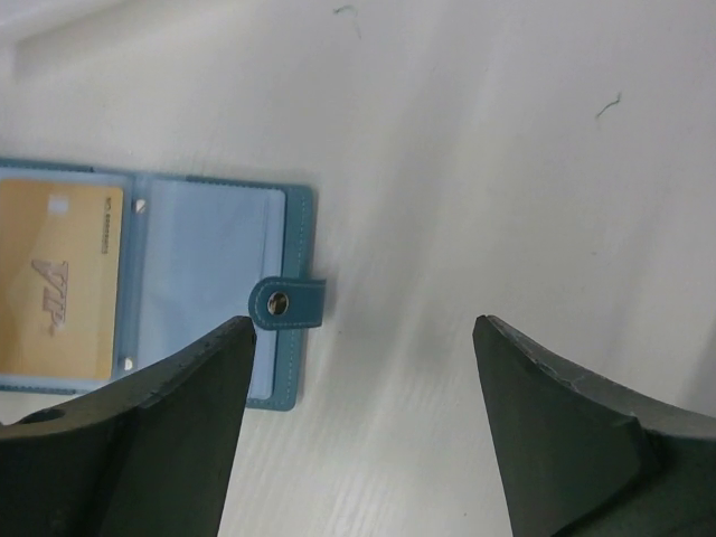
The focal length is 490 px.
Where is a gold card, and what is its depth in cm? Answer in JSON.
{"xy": [55, 251], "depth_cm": 20.9}
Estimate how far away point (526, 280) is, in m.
0.233
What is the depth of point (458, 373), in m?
0.232
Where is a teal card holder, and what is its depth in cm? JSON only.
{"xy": [217, 234], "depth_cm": 21.6}
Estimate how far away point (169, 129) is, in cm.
22.4
